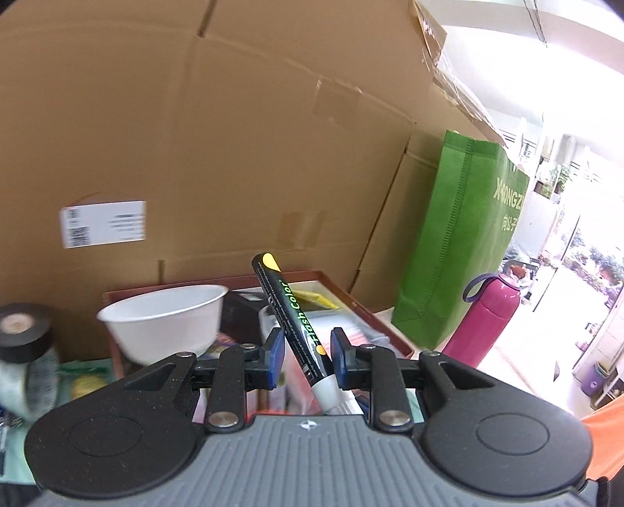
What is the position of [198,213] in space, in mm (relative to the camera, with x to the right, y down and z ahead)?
(-105, -47, 259)

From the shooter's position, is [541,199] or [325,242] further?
[541,199]

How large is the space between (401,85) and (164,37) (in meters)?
0.290

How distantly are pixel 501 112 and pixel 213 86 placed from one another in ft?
9.999

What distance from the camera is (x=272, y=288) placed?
0.519ft

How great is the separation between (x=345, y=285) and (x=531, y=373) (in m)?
0.474

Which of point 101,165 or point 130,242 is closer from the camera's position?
point 101,165

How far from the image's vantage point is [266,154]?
26.9cm

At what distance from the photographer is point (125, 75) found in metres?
0.151

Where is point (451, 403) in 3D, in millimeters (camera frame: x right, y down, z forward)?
(36, 36, 61)

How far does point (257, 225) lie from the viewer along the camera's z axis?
31.1cm

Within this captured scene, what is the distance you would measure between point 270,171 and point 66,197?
19.9 cm

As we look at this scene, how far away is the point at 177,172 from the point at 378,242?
342mm

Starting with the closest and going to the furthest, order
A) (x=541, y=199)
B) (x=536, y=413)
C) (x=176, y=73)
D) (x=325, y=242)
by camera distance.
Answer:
(x=536, y=413)
(x=176, y=73)
(x=325, y=242)
(x=541, y=199)

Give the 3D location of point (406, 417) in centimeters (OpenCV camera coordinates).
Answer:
(2.3, 3.6, 5.9)

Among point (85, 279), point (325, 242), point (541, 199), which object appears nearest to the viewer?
point (85, 279)

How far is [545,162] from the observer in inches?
48.94

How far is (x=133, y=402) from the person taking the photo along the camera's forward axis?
0.058 meters

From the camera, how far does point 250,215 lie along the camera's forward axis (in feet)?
0.981

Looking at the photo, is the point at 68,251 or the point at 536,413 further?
the point at 68,251

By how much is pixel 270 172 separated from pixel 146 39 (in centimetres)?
18.0

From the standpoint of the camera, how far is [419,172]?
1.442 ft

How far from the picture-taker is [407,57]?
11.50 inches
